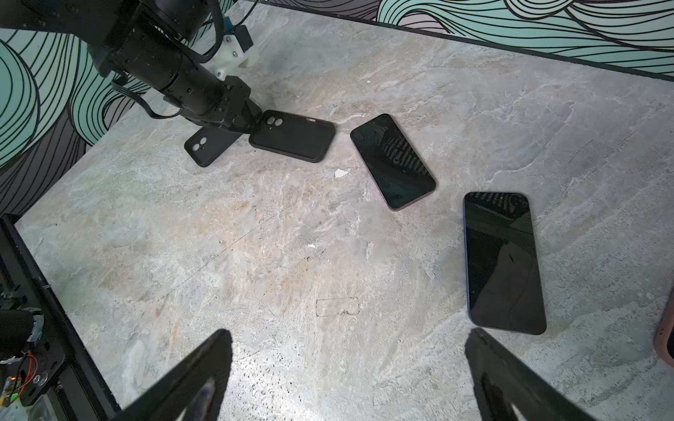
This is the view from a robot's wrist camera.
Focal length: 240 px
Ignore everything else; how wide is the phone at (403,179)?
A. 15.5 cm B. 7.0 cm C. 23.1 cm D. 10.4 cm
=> B.
